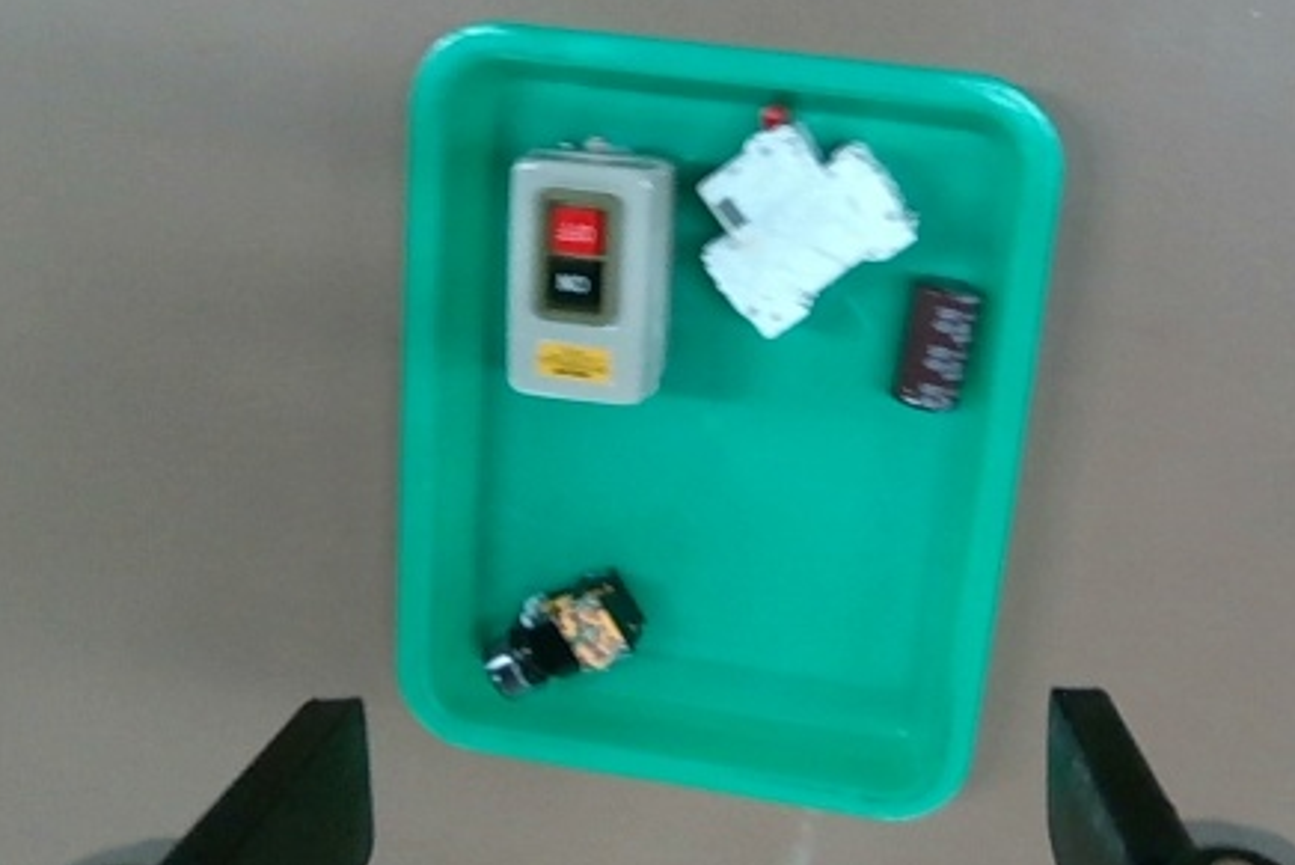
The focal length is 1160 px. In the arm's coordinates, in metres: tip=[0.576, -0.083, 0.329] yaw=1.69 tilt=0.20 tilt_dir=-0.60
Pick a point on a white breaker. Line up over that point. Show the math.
White breaker: pixel (794, 224)
Spot straight below the gripper: (859, 260)
Error right in the image ≈ -0.026 m
Error up in the image ≈ 0.014 m
Image right, in the arm's axes = (cos(yaw), sin(yaw)) = (cos(1.69), sin(1.69)) = (-0.119, 0.993)
Image up, in the arm's axes = (-sin(yaw), cos(yaw)) = (-0.993, -0.119)
Move = error right * image right + error up * image up = -0.026 * (-0.119, 0.993) + 0.014 * (-0.993, -0.119) = (-0.011, -0.027) m
Goal = tip + move = (0.576, -0.083) + (-0.011, -0.027) = (0.565, -0.110) m
Distance to move = sqrt((-0.011)^2 + (-0.027)^2) = 0.029 m
Lined up before the move (within 0.02 m)? 0.029 >= 0.02, so no
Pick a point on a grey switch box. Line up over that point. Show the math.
Grey switch box: pixel (586, 280)
Spot straight below the gripper: (859, 260)
Error right in the image ≈ -0.105 m
Error up in the image ≈ -0.005 m
Image right, in the arm's axes = (cos(yaw), sin(yaw)) = (cos(1.69), sin(1.69)) = (-0.119, 0.993)
Image up, in the arm's axes = (-sin(yaw), cos(yaw)) = (-0.993, -0.119)
Move = error right * image right + error up * image up = -0.105 * (-0.119, 0.993) + (-0.005) * (-0.993, -0.119) = (0.017, -0.104) m
Goal = tip + move = (0.576, -0.083) + (0.017, -0.104) = (0.593, -0.187) m
Distance to move = sqrt(0.017^2 + (-0.104)^2) = 0.105 m
Lined up before the move (within 0.02 m)? 0.105 >= 0.02, so no
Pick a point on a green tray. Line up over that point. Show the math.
Green tray: pixel (717, 714)
Spot straight below the gripper: (859, 260)
Error right in the image ≈ -0.070 m
Error up in the image ≈ -0.224 m
Image right, in the arm's axes = (cos(yaw), sin(yaw)) = (cos(1.69), sin(1.69)) = (-0.119, 0.993)
Image up, in the arm's axes = (-sin(yaw), cos(yaw)) = (-0.993, -0.119)
Move = error right * image right + error up * image up = -0.070 * (-0.119, 0.993) + (-0.224) * (-0.993, -0.119) = (0.231, -0.043) m
Goal = tip + move = (0.576, -0.083) + (0.231, -0.043) = (0.807, -0.126) m
Distance to move = sqrt(0.231^2 + (-0.043)^2) = 0.235 m
Lined up before the move (within 0.02 m)? 0.235 >= 0.02, so no
